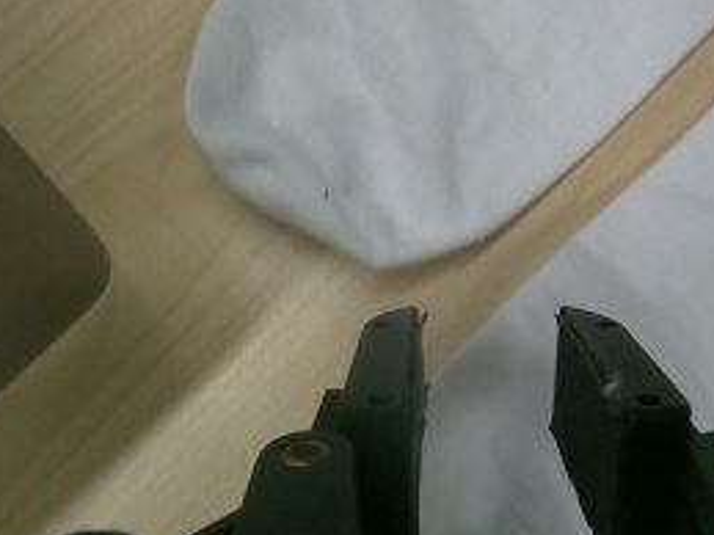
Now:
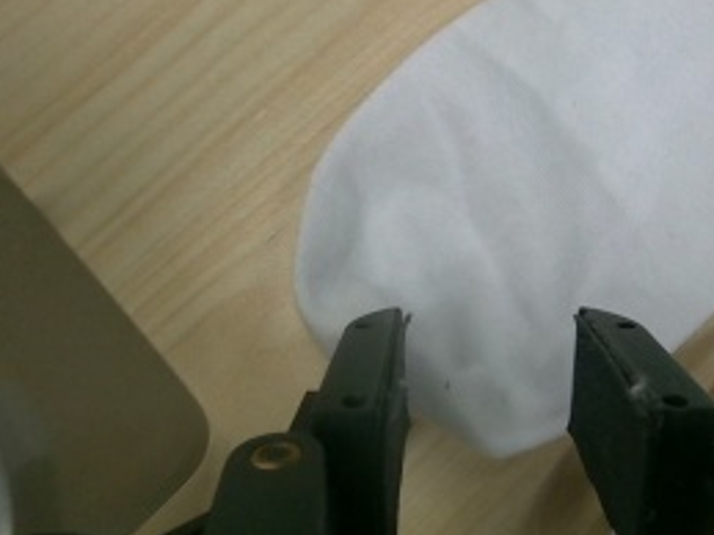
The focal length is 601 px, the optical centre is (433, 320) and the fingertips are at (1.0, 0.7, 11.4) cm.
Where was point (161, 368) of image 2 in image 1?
[66, 207]
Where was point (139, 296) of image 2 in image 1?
[45, 141]
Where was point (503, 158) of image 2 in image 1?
[387, 7]
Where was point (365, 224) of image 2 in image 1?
[258, 68]
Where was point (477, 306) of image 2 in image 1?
[364, 143]
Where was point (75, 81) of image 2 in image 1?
out of view
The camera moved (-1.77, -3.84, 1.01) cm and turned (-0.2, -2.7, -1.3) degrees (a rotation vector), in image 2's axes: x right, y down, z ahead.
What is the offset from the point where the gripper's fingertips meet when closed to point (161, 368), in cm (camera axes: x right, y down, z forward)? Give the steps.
Same point in image 1: (66, 207)
Lens distortion: small
Corrected for the turn = (66, 207) rotated by (0.2, 2.7, 1.3) degrees = (106, 200)
Disparity in y = 200 − 368 = -168 px
Pixels from centre = 200 − 320 = -120 px
Depth = (focal length × move down − pixels from centre × move ahead) / disparity = (601 × (-3.84) − (-120) × 1.01) / (-168) = (-2307.84 − (-121.2)) / (-168) = -2186.64 / (-168) = 13.0 cm
Right of the camera = (x − centre x) × depth / focal length = (161 − 433) × 13.0 / 601 = -5.9 cm
Down from the camera = (y − centre y) × depth / focal length = (368 − 320) × 13.0 / 601 = 1.0 cm
Offset = (right, down, depth) − fingertips = (-5.9, 1.0, 13.0) − (1.0, 0.7, 11.4) = (-6.9, 0.3, 1.6) cm
If I closed now, would that point be between the fingertips? no
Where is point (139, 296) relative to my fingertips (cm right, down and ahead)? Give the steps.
Same point in image 1: (45, 141)
Lens distortion: small
Corrected for the turn = (45, 141) rotated by (0.2, 2.7, 1.3) degrees = (88, 136)
Disparity in y = 136 − 296 = -160 px
Pixels from centre = 136 − 320 = -184 px
Depth = (focal length × move down − pixels from centre × move ahead) / disparity = (601 × (-3.84) − (-184) × 1.01) / (-160) = (-2307.84 − (-185.84)) / (-160) = -2122 / (-160) = 13.3 cm
Right of the camera = (x − centre x) × depth / focal length = (139 − 433) × 13.3 / 601 = -6.5 cm
Down from the camera = (y − centre y) × depth / focal length = (296 − 320) × 13.3 / 601 = -0.5 cm
Offset = (right, down, depth) − fingertips = (-6.5, -0.5, 13.3) − (1.0, 0.7, 11.4) = (-7.5, -1.2, 1.9) cm
If I closed now, would that point be between the fingertips? no
